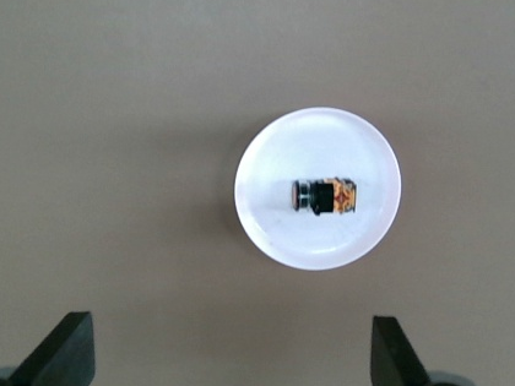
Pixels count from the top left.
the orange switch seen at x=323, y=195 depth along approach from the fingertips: 34.8 cm
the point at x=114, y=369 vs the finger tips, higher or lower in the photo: lower
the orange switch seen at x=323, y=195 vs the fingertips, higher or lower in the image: higher
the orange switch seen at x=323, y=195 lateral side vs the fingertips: right
